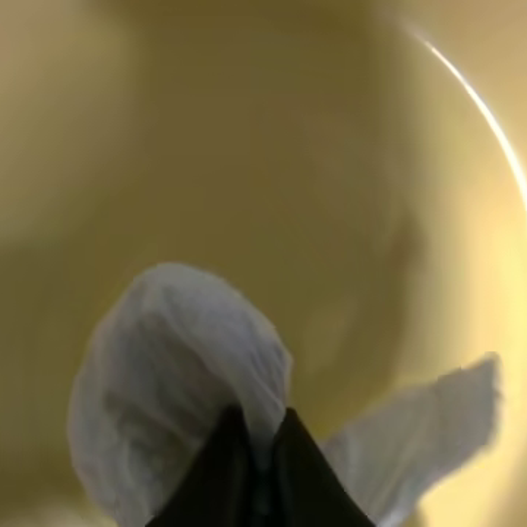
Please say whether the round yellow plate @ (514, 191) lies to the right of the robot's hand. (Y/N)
Y
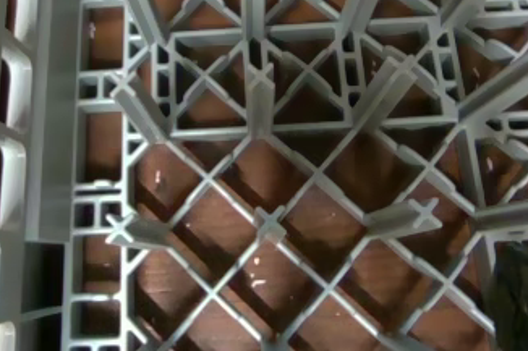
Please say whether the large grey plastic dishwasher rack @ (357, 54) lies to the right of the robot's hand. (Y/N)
Y
